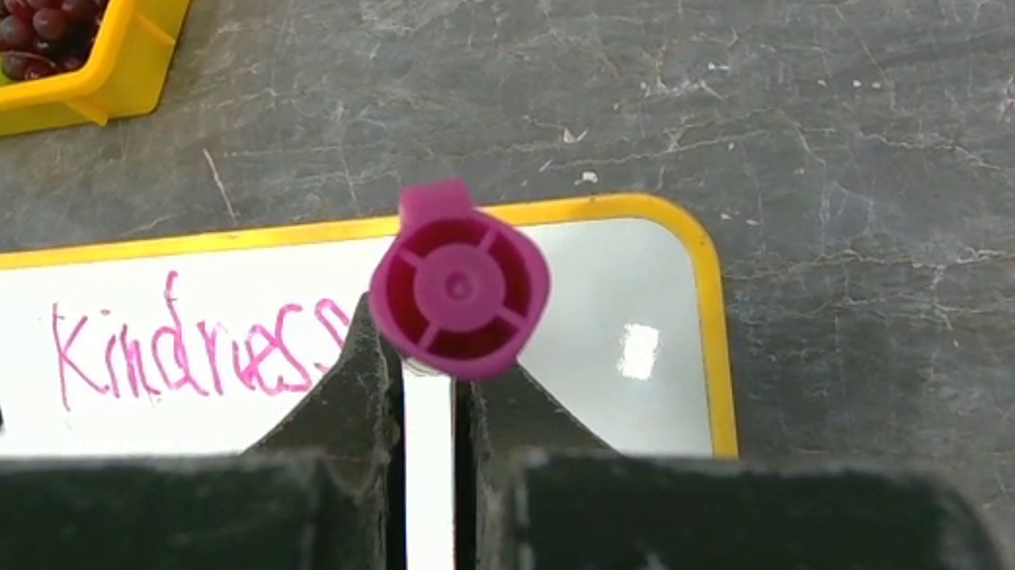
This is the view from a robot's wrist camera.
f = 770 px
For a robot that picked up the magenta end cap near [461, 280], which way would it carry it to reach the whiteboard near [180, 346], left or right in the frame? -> left
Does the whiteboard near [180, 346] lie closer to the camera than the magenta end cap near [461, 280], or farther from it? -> farther
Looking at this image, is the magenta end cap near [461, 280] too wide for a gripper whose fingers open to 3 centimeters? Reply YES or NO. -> NO
